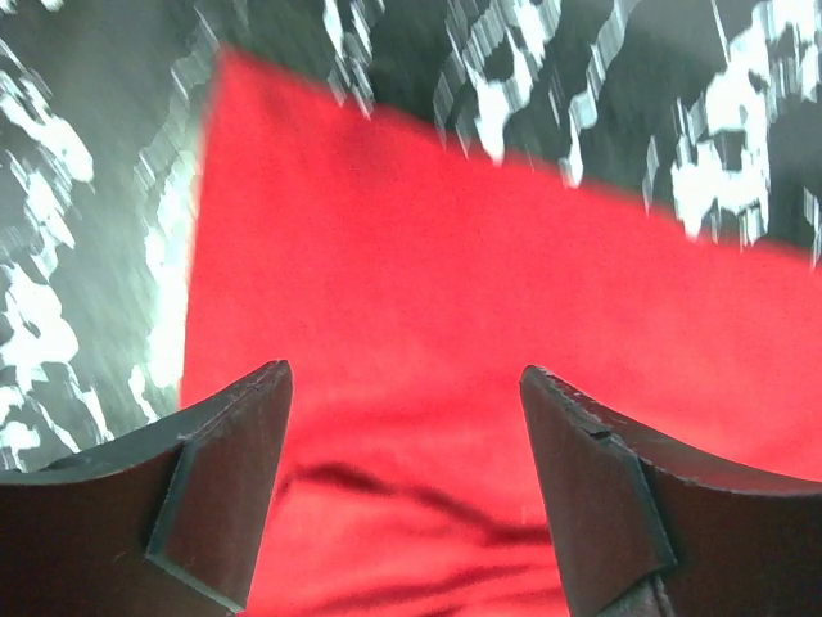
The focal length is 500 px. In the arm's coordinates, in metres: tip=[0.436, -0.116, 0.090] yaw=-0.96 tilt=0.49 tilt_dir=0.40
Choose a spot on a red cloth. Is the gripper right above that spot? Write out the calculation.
Red cloth: at (409, 270)
Spot straight below the gripper: (388, 292)
Offset right in the image ≈ 0.009 m
Offset up in the image ≈ 0.010 m
Image right, in the arm's axes = (cos(yaw), sin(yaw)) = (cos(-0.96), sin(-0.96)) = (0.574, -0.819)
Image up, in the arm's axes = (-sin(yaw), cos(yaw)) = (0.819, 0.574)
Move = offset right * image right + offset up * image up = 0.009 * (0.574, -0.819) + 0.010 * (0.819, 0.574) = (0.013, -0.002) m
Goal = tip + move = (0.436, -0.116) + (0.013, -0.002) = (0.449, -0.118) m
Length of the move = sqrt(0.013^2 + (-0.002)^2) = 0.013 m
Lined up (within 0.02 m)? 0.013 < 0.02, so yes
